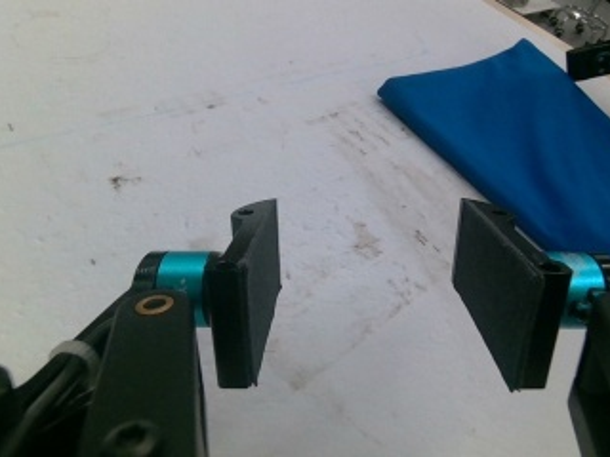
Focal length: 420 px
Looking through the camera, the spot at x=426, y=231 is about 21 centimetres away.
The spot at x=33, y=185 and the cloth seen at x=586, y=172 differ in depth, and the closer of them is the spot at x=33, y=185.
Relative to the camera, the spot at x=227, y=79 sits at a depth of 26 centimetres.
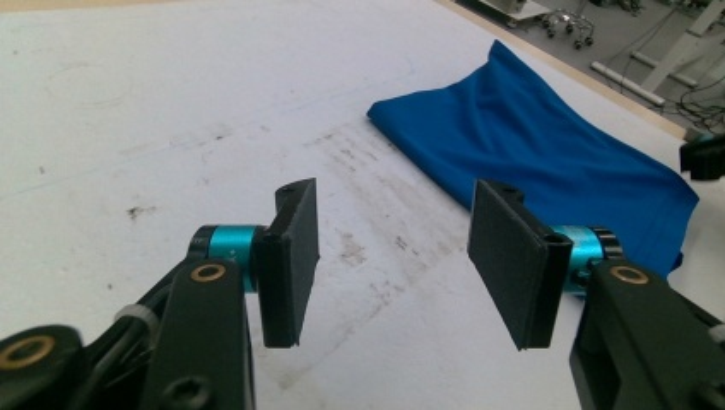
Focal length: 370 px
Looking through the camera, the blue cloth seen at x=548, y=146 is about 32 centimetres away.
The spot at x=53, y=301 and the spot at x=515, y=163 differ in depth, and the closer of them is the spot at x=53, y=301.
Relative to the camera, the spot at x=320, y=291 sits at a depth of 19 centimetres.
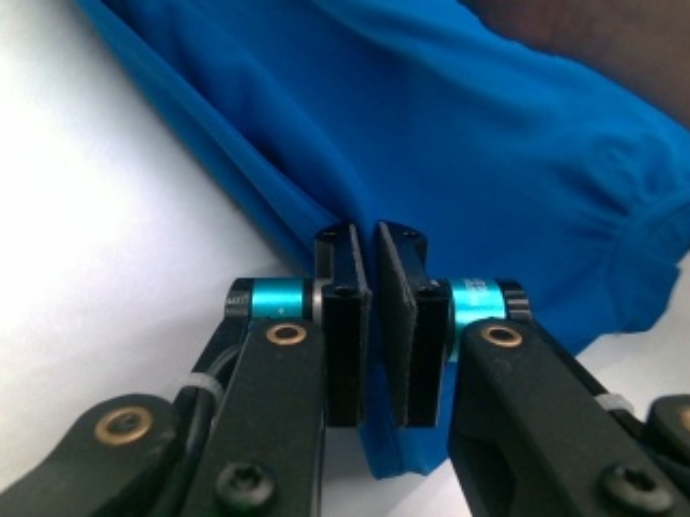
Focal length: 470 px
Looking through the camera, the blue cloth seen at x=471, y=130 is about 18 centimetres away.
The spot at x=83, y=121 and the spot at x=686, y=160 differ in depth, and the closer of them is the spot at x=83, y=121.
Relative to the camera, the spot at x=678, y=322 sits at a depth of 18 centimetres.
